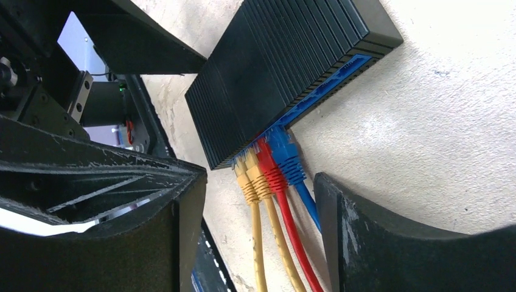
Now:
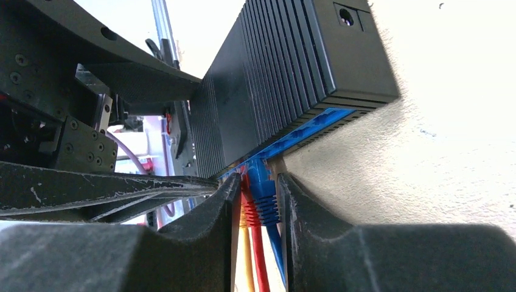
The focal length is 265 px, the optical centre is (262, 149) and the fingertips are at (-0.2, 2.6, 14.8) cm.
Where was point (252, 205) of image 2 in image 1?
[276, 170]
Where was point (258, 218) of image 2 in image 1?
[284, 180]
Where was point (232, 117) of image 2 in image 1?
[248, 92]
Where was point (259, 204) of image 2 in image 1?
[285, 166]
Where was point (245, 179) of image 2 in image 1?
[264, 149]
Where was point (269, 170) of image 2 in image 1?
[288, 135]
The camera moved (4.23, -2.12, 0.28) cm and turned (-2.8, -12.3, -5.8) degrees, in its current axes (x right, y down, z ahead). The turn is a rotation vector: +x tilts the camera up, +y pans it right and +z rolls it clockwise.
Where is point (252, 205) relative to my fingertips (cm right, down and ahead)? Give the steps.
Match in image 1: (276, 170)
Lens distortion: small
Corrected for the turn = (276, 170) rotated by (2.8, 12.3, 5.8) degrees = (333, 162)
Parallax in x = 333 - 252 = 81 px
Pixels from centre = 333 - 262 = 71 px
Depth = (focal length * move right - pixels from centre * move ahead) / parallax = (265 * 4.23 - 71 * 0.28) / 81 = (1120.95 - 19.88) / 81 = 1101.07 / 81 = 13.6 cm
Right of the camera = (x - centre x) * depth / focal length = (252 - 262) * 13.6 / 265 = -0.5 cm
Down from the camera = (y - centre y) * depth / focal length = (205 - 149) * 13.6 / 265 = 2.9 cm
Offset = (right, down, depth) - fingertips = (-0.5, 2.9, 13.6) - (-0.2, 2.6, 14.8) = (-0.3, 0.3, -1.2) cm
If I closed now, would that point be between the fingertips? yes
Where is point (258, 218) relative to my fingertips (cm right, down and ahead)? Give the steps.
Match in image 1: (284, 180)
Lens distortion: small
Corrected for the turn = (284, 180) rotated by (2.8, 12.3, 5.8) degrees = (340, 173)
Parallax in x = 340 - 258 = 82 px
Pixels from centre = 340 - 262 = 78 px
Depth = (focal length * move right - pixels from centre * move ahead) / parallax = (265 * 4.23 - 78 * 0.28) / 82 = (1120.95 - 21.84) / 82 = 1099.11 / 82 = 13.4 cm
Right of the camera = (x - centre x) * depth / focal length = (258 - 262) * 13.4 / 265 = -0.2 cm
Down from the camera = (y - centre y) * depth / focal length = (218 - 149) * 13.4 / 265 = 3.5 cm
Offset = (right, down, depth) - fingertips = (-0.2, 3.5, 13.4) - (-0.2, 2.6, 14.8) = (0.0, 0.9, -1.4) cm
If I closed now, would that point be between the fingertips? yes
